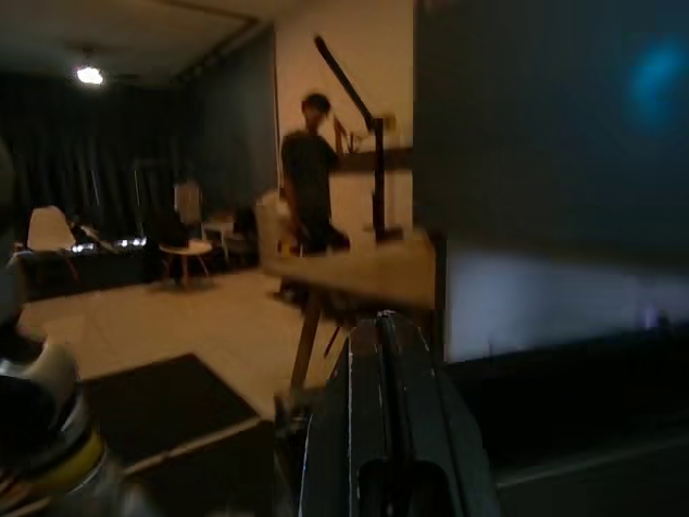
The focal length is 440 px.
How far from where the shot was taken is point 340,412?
0.252ft

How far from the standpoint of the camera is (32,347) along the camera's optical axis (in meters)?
0.315

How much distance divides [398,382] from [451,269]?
0.648 m

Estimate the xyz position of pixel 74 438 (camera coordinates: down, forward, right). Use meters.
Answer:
(0.138, 0.340, -0.207)

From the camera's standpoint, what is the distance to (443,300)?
0.720m

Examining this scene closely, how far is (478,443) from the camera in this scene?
0.237 feet

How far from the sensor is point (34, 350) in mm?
315

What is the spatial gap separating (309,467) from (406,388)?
0.069ft

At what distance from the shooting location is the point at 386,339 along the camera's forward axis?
0.305 feet

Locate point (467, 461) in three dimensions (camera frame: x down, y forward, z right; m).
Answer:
(0.031, 0.068, 0.019)

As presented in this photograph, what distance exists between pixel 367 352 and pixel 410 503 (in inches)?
1.18

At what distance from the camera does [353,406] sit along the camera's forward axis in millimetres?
77

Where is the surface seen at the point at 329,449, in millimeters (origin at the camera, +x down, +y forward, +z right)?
(30, 71, -2)

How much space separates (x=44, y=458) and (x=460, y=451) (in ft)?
1.204

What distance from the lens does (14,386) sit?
0.292 m

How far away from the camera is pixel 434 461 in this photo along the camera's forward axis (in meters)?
0.066

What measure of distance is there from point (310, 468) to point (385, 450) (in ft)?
0.039

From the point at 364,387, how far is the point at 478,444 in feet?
0.070
